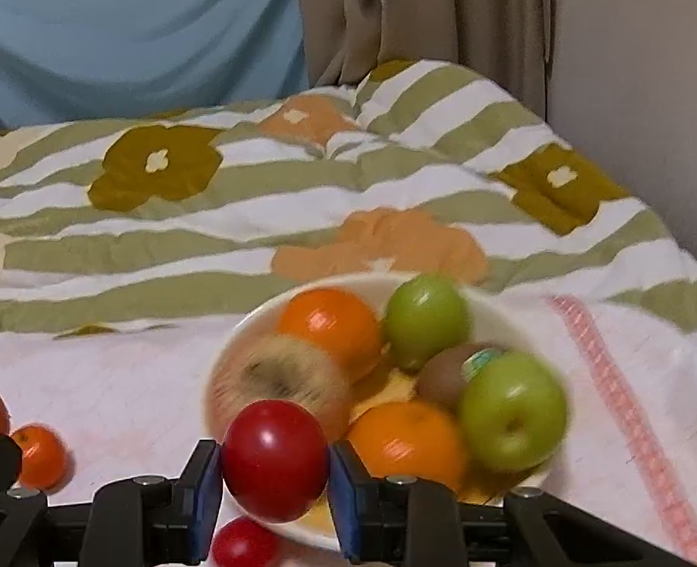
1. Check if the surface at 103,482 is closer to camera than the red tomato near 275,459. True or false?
false
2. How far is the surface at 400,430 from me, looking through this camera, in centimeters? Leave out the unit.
25.8
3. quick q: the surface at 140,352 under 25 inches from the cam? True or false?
true
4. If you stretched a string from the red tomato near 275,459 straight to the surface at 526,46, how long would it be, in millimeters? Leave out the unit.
1455
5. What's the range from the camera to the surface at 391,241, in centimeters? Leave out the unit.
79.0
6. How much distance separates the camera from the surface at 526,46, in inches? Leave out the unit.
52.7
